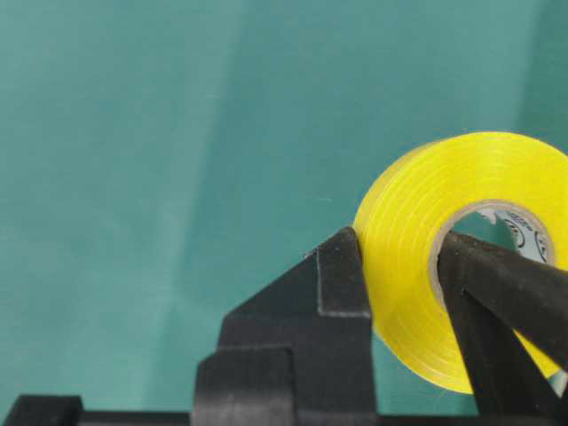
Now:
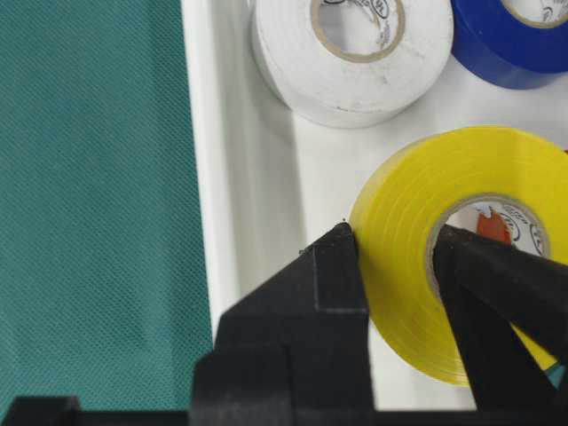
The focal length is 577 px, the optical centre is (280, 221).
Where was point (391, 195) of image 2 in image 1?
moved
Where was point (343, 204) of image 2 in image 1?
out of view
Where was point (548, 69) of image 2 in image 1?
out of view
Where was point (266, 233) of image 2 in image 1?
out of view
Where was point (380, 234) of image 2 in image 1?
moved
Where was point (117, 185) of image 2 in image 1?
hidden
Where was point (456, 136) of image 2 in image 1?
moved
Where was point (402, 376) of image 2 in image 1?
out of view
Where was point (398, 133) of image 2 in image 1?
out of view
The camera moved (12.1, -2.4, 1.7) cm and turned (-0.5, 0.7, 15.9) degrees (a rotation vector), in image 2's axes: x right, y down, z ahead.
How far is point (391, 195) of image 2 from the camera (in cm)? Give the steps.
Same point in image 1: it moved, so can't triangulate
Depth by eye ≈ 15.4 cm
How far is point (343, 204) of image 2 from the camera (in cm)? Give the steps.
Same point in image 1: out of view, so can't triangulate
Depth by eye ≈ 23.0 cm
